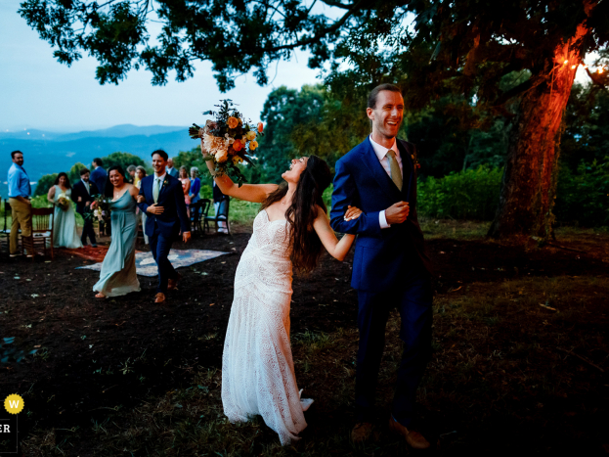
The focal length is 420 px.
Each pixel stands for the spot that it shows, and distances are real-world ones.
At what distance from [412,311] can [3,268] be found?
8.80m

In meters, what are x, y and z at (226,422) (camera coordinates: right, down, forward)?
(-0.58, 1.44, 3.12)

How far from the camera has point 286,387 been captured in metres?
2.88

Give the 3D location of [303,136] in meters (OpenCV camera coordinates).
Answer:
(-0.03, -2.81, 12.87)

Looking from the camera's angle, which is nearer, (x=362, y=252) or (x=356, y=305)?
(x=362, y=252)

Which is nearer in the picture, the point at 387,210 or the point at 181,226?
the point at 387,210

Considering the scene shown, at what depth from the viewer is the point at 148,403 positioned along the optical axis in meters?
3.45

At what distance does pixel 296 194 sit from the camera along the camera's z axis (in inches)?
117

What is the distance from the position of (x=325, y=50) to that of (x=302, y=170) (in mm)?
8597

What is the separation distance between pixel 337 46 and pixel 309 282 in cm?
601

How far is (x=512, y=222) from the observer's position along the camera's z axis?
33.4 feet

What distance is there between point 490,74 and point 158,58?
717 cm

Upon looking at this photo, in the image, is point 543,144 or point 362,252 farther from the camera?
point 543,144

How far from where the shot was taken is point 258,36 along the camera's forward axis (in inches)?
352

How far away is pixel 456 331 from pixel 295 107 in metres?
32.7

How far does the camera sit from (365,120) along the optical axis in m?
12.2

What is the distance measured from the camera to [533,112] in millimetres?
9661

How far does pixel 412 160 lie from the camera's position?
2.84 m

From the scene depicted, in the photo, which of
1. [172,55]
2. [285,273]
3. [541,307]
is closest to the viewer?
[285,273]

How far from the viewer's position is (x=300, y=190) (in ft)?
9.70

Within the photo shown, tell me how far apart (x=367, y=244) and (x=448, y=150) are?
2605 cm

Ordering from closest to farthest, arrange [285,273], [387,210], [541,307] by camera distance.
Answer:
[387,210] → [285,273] → [541,307]

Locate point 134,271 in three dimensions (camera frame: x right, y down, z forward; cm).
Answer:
(-272, 69, 666)
